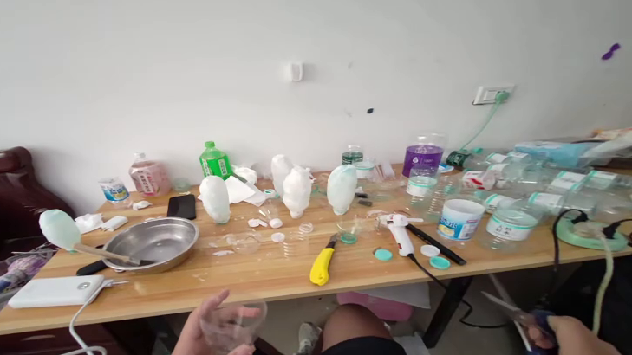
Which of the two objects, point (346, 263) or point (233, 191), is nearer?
point (346, 263)

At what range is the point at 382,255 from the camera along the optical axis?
1.909 feet

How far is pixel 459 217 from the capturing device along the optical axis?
57.5 cm

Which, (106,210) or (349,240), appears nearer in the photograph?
(349,240)

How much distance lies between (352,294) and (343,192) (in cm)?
59.0

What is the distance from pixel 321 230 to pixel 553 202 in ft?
1.667

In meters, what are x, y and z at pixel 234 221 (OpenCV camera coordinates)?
(-0.216, 0.153, 0.692)

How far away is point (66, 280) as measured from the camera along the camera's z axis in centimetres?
44.1

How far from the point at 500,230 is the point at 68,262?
90.7 centimetres

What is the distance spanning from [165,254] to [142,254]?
0.052 meters

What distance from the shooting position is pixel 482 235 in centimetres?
64.7

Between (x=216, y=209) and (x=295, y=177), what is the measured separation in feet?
0.713

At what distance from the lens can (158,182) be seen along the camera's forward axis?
788mm

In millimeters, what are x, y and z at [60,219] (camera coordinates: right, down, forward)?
(-553, 120, 502)

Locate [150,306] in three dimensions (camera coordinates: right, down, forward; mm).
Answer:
(-290, 304, 433)

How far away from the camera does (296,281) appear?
49.7cm

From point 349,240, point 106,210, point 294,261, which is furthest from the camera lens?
point 106,210

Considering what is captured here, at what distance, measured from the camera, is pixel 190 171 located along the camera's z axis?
901 millimetres

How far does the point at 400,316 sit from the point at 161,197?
1.013 m

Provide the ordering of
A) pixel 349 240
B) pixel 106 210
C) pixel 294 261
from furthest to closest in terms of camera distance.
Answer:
1. pixel 106 210
2. pixel 349 240
3. pixel 294 261

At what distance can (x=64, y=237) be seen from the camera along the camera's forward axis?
1.669 ft

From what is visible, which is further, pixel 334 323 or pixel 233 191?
pixel 233 191

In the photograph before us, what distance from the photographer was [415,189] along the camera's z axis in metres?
0.733
